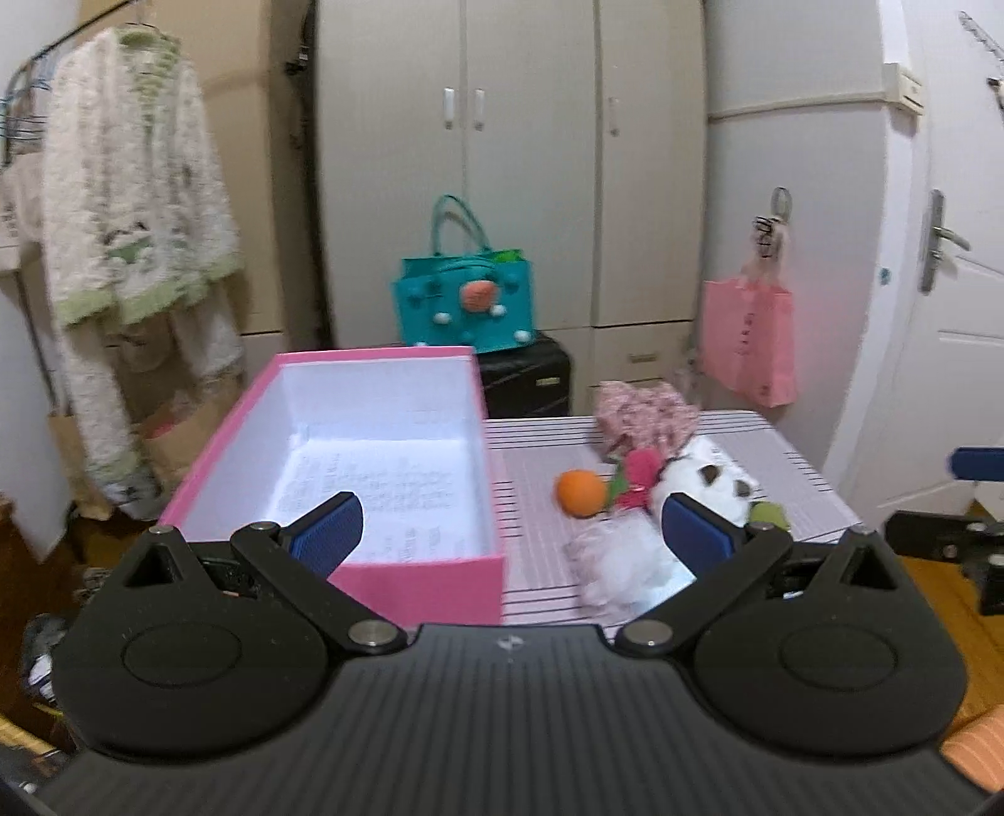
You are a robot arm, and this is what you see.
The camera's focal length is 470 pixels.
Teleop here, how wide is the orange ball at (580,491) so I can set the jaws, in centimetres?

It measures about 4.5 centimetres.

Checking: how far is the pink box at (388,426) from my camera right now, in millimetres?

Roughly 490 millimetres.

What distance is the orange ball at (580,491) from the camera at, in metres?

The depth is 0.391 metres.

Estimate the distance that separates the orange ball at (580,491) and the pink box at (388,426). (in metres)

That's roughly 0.219 metres.

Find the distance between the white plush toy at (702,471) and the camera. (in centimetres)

It's about 34.0 centimetres away.

